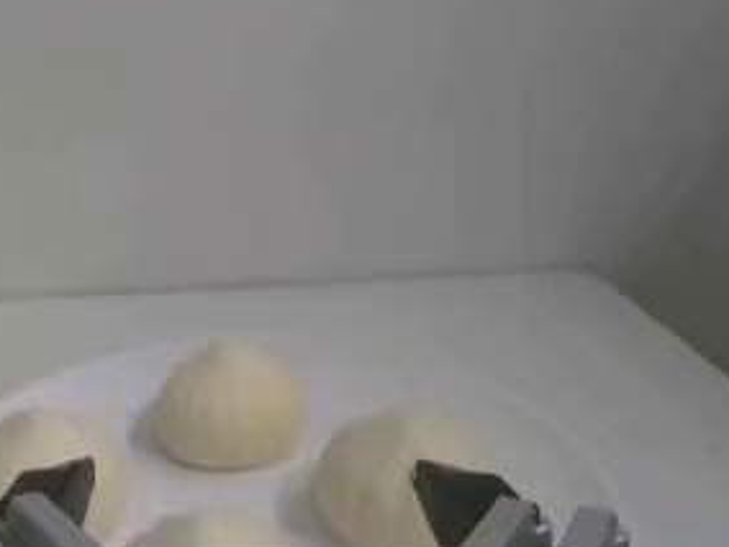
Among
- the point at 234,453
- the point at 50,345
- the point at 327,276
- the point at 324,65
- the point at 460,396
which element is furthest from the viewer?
the point at 327,276

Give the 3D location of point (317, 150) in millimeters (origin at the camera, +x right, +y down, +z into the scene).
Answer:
(-38, -93, 640)

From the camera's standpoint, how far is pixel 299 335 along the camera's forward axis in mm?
595

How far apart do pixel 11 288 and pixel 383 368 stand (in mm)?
307

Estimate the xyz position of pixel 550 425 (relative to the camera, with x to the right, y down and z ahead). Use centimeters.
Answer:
(9.4, 7.9, 46.1)

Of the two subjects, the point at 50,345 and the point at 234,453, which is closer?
the point at 234,453

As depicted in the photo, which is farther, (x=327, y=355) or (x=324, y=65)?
(x=324, y=65)

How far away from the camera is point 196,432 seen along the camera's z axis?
42.6 centimetres

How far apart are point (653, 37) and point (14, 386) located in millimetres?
516

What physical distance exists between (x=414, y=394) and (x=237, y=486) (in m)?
0.131

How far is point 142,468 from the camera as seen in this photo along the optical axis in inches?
16.68

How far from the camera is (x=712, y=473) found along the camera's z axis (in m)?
0.471

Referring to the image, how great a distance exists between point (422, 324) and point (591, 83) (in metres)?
0.222

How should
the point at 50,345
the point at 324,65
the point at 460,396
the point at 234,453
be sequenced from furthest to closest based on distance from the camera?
the point at 324,65, the point at 50,345, the point at 460,396, the point at 234,453

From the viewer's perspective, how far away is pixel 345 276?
684mm

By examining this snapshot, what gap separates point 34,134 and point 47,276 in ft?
0.369

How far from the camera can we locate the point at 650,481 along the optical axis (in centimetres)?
45.8

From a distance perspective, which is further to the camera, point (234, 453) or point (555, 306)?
point (555, 306)

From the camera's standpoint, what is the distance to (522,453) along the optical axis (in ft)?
1.496

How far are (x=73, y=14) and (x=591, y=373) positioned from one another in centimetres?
42.6

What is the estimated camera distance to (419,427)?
38.4cm

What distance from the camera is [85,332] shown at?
0.572m

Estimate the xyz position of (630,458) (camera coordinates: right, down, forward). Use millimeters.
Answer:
(138, 99, 478)
